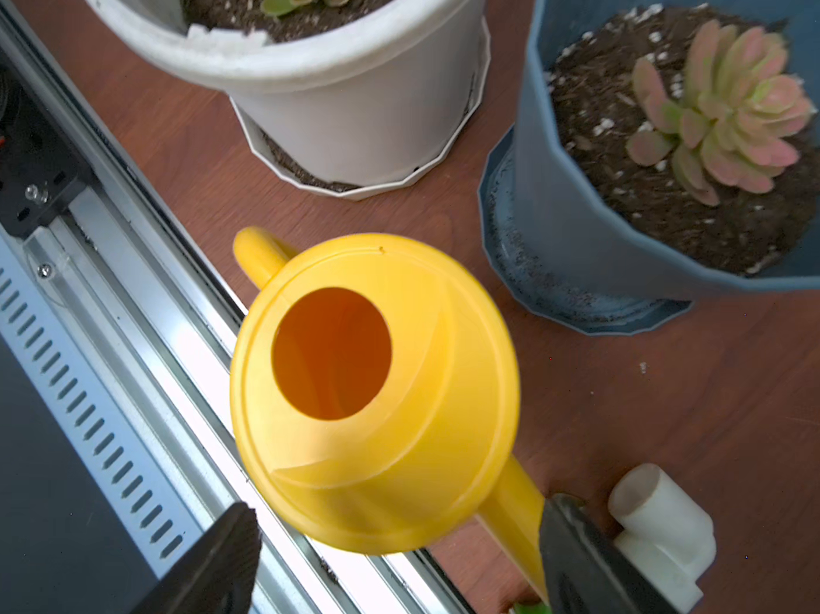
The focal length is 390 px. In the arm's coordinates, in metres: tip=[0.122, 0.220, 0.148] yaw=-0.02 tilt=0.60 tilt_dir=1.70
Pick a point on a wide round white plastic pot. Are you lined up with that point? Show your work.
Wide round white plastic pot: pixel (357, 95)
Spot straight below the gripper: (408, 508)
Error right in the picture: about -0.022 m
Error up in the picture: about 0.128 m
Picture right, in the arm's axes = (cos(yaw), sin(yaw)) = (cos(-0.02), sin(-0.02)) = (1.000, -0.020)
Picture up, in the arm's axes = (-sin(yaw), cos(yaw)) = (0.020, 1.000)
Move = error right * picture right + error up * picture up = -0.022 * (1.000, -0.020) + 0.128 * (0.020, 1.000) = (-0.019, 0.128) m
Target = tip + move = (0.122, 0.220) + (-0.019, 0.128) = (0.103, 0.348) m
Distance to move = sqrt((-0.019)^2 + 0.128^2) = 0.129 m
Lined up (within 0.02 m)? 0.129 >= 0.02, so no
